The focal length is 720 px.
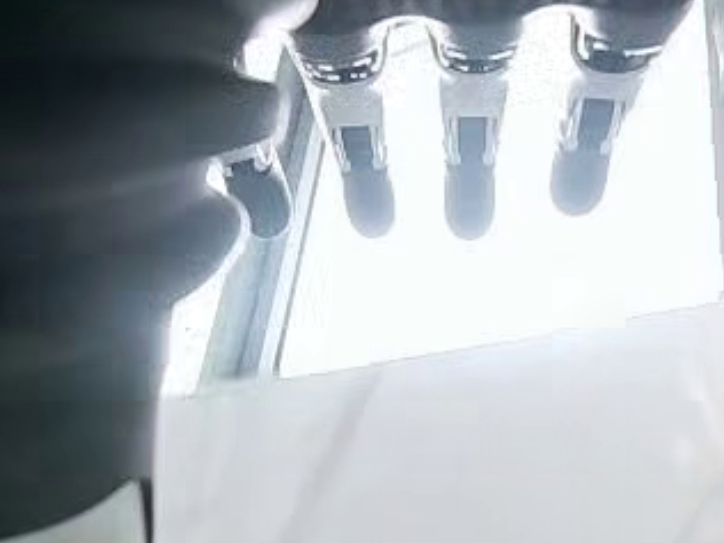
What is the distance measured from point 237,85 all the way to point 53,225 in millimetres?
20

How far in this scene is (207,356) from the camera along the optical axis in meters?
1.133

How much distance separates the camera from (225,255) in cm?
7.7

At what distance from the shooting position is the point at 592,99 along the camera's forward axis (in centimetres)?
14.7

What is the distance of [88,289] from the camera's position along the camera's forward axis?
63mm

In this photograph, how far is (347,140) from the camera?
0.165 metres

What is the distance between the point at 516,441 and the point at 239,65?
77.8 cm

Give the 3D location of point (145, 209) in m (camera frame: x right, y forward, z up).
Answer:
(-0.018, 0.065, 0.005)

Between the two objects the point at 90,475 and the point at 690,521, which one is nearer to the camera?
the point at 90,475

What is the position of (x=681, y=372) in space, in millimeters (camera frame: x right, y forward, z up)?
(342, 738, -108)

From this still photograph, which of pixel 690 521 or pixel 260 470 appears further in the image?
pixel 260 470

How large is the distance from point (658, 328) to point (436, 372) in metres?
0.269

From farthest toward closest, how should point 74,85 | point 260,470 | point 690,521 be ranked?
point 260,470 → point 690,521 → point 74,85

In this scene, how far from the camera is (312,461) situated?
0.902m

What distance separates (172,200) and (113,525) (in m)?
0.031

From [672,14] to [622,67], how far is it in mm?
26

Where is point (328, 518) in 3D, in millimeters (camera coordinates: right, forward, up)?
(-40, 855, -297)

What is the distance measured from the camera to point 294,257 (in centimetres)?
117.0

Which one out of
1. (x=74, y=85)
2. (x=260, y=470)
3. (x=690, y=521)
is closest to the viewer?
(x=74, y=85)

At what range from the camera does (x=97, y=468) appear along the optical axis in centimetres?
6.7

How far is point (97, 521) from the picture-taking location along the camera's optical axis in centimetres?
6.9

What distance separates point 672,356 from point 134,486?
2.525ft

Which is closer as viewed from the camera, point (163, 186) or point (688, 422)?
point (163, 186)
